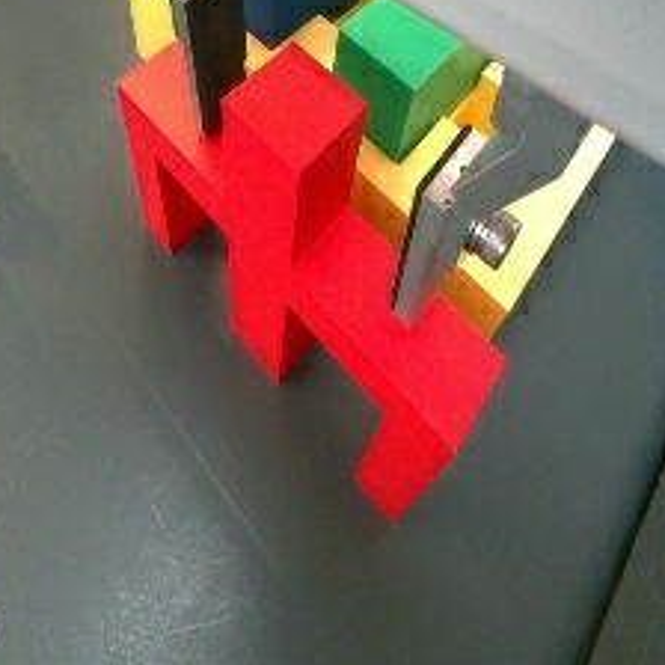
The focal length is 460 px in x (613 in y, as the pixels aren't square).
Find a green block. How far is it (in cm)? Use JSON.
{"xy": [414, 72], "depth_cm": 16.8}
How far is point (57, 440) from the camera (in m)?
0.188
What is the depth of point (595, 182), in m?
0.265
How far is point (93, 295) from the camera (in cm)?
21.6
